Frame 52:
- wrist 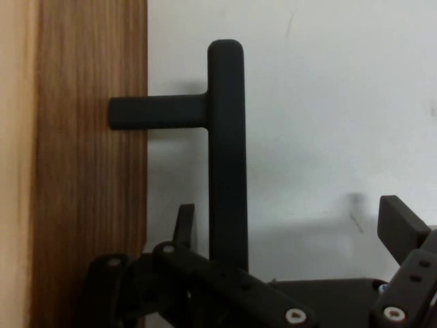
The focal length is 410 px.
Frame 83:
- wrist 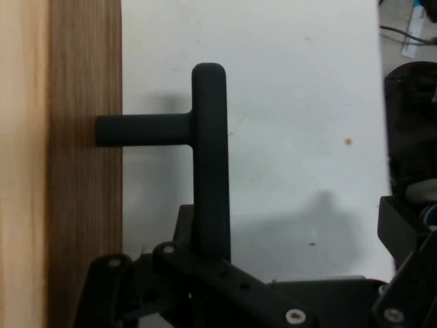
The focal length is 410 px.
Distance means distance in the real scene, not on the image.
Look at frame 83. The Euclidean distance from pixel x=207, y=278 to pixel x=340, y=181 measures 14 cm.
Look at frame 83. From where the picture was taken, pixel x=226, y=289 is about 11 cm away.
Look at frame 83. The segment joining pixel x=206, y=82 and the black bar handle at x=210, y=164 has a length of 3 cm.
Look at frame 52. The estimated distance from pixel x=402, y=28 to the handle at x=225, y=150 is 13 cm.
